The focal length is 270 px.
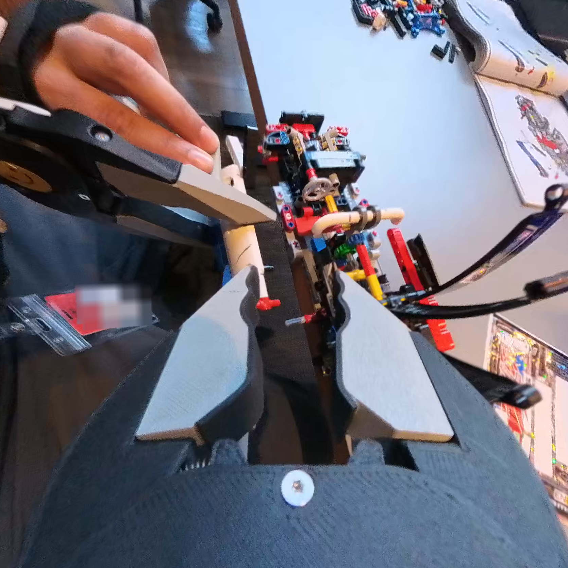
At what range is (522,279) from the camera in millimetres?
307

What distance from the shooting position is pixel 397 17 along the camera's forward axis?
0.437 metres

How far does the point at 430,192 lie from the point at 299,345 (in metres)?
0.680

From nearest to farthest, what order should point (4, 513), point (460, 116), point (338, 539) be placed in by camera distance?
point (338, 539)
point (4, 513)
point (460, 116)

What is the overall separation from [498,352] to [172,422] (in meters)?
0.313

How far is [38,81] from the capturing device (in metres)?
0.153

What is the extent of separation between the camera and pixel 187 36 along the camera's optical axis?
4.307 ft

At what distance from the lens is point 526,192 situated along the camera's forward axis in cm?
36.9

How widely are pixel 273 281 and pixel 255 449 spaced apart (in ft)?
2.396

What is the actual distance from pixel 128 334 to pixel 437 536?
0.318 m

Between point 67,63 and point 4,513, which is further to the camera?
point 4,513

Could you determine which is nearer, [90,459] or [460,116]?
[90,459]

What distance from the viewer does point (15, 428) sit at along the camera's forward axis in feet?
0.710

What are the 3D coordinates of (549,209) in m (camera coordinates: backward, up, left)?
(-0.116, 0.032, -0.116)

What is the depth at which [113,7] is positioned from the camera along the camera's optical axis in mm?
1282

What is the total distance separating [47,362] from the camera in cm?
24.7

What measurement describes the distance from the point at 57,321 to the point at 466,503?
335 mm

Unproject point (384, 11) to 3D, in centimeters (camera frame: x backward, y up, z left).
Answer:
(-42.8, 40.4, -15.2)

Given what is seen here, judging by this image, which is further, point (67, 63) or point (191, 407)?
point (67, 63)

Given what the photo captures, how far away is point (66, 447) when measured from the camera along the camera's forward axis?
0.728ft

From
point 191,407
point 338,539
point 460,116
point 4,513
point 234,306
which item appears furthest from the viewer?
point 460,116

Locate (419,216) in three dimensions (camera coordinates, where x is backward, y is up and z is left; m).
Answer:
(-0.304, 0.073, -0.153)

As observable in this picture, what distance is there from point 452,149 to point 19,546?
1.879 ft
